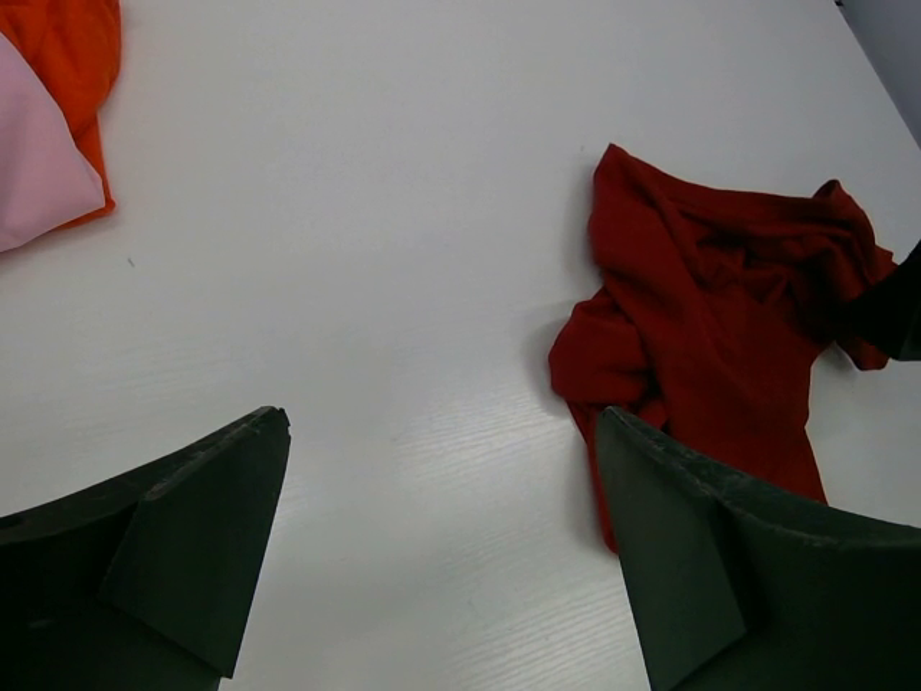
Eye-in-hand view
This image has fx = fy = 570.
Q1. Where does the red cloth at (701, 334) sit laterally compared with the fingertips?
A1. 174 millimeters right

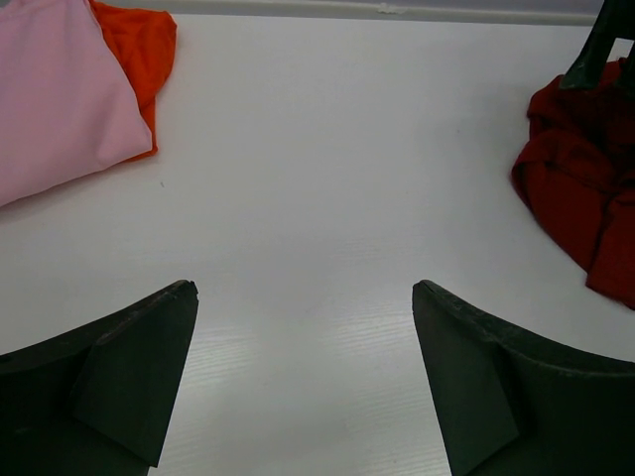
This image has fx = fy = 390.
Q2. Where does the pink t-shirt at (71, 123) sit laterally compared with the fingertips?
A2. 223 millimeters left

